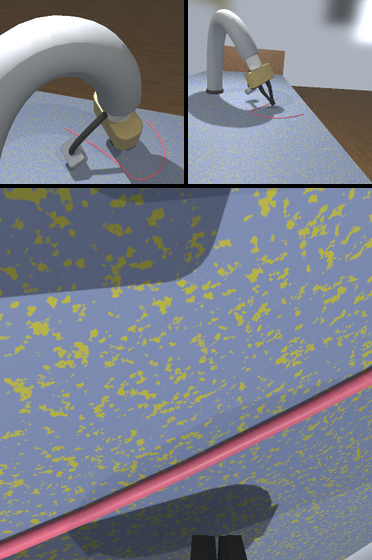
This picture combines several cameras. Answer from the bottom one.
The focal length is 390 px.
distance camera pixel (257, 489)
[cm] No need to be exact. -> Looks like 12 cm.
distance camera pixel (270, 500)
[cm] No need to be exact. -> Looks like 13 cm.
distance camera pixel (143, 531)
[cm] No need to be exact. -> Looks like 11 cm.
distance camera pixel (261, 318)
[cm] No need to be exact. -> Looks like 7 cm.
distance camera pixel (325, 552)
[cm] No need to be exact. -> Looks like 22 cm.
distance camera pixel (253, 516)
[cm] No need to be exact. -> Looks like 14 cm.
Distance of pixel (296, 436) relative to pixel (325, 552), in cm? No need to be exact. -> Around 15 cm.
